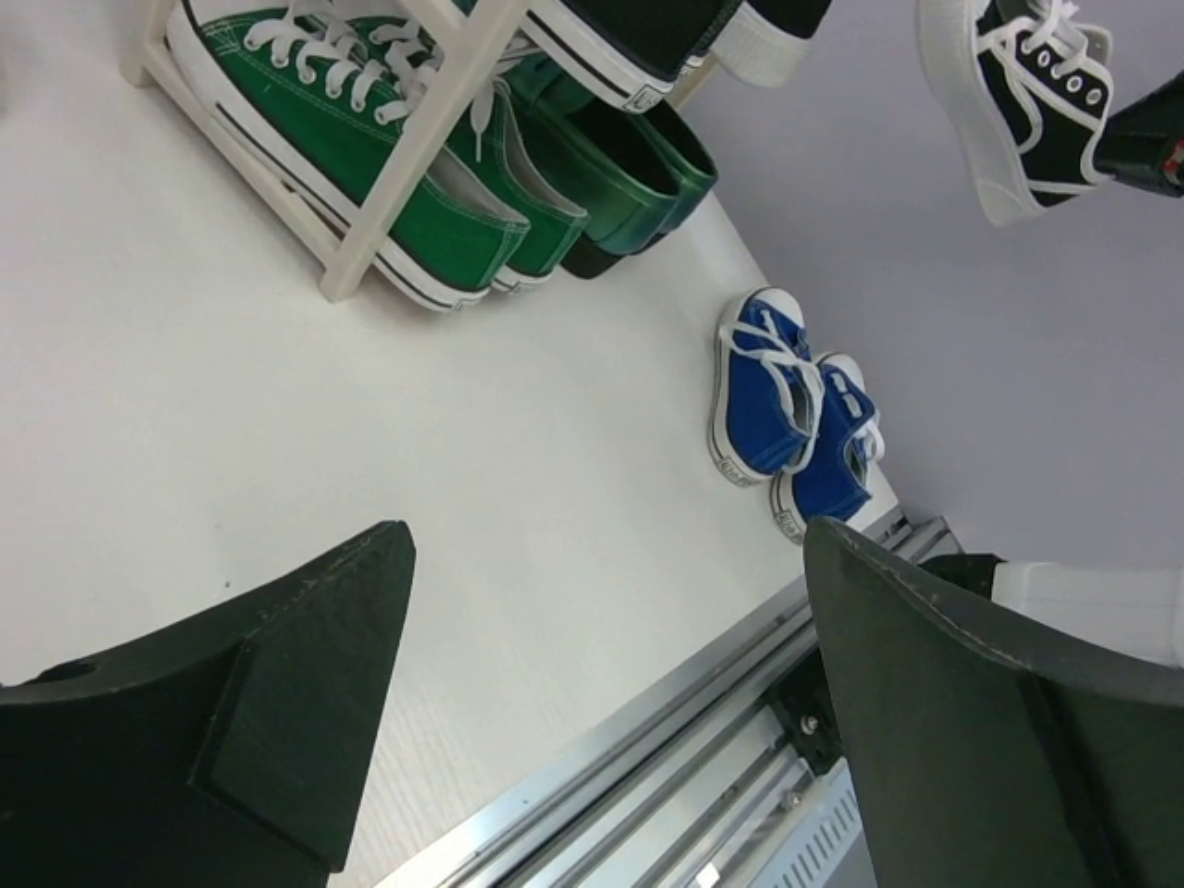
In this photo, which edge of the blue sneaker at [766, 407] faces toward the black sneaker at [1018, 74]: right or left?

right

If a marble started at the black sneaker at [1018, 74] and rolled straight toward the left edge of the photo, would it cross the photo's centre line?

yes

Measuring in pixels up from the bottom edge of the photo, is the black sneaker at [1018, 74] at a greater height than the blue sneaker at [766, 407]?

yes

